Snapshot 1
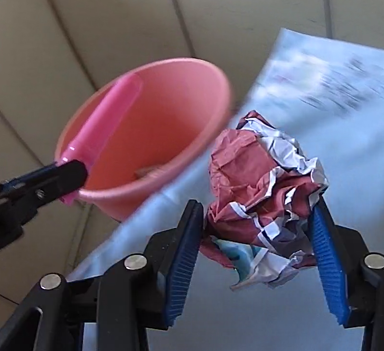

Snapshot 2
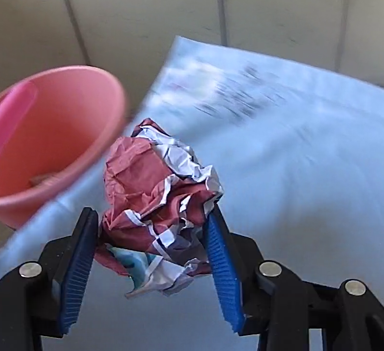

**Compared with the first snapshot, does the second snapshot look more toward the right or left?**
right

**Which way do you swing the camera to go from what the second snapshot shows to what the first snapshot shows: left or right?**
left

